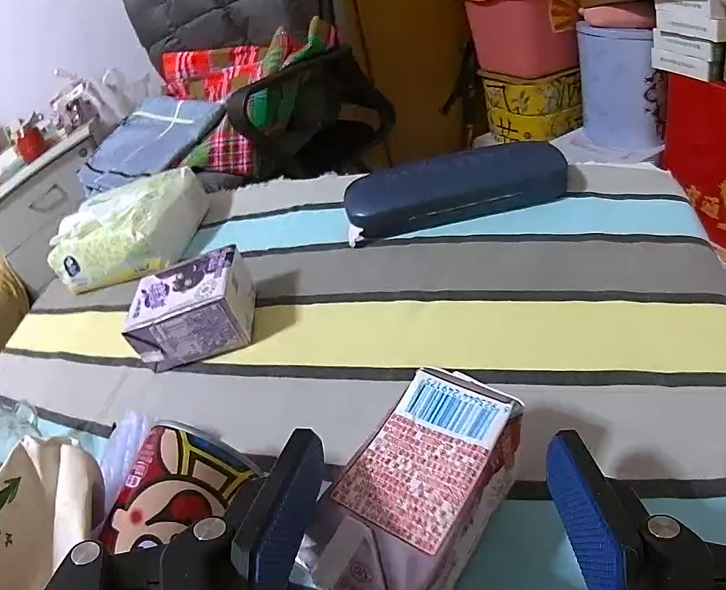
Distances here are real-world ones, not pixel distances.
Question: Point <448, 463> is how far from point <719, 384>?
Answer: 13.2 cm.

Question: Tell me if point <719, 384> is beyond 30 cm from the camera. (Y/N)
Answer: N.

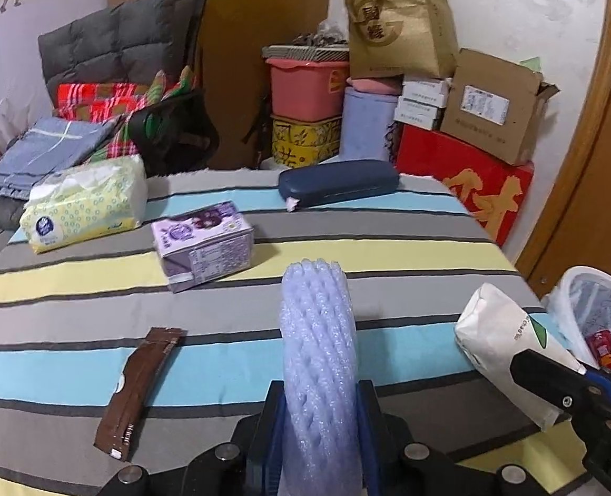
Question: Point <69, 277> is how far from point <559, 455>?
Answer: 40.6 cm.

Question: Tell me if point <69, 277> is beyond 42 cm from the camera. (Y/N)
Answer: N.

